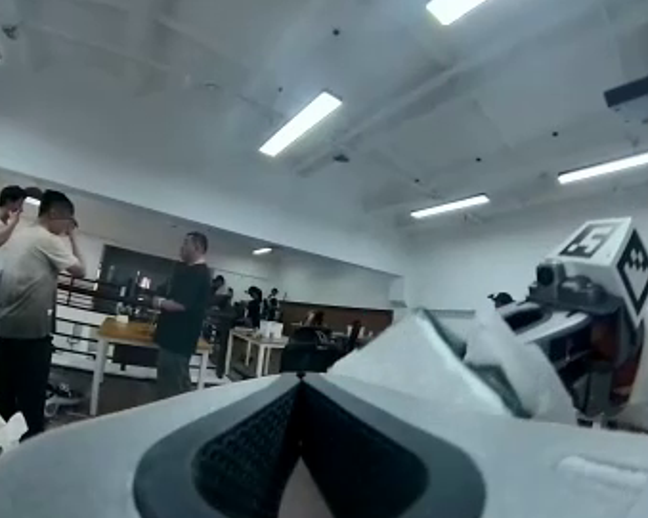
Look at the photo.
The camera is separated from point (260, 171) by 4.37 m.
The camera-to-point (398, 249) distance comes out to 6.08 m.
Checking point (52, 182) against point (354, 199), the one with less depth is point (52, 182).
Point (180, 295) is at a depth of 2.04 m.
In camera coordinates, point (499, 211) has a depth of 4.65 m.
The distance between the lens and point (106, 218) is 5.75 m.
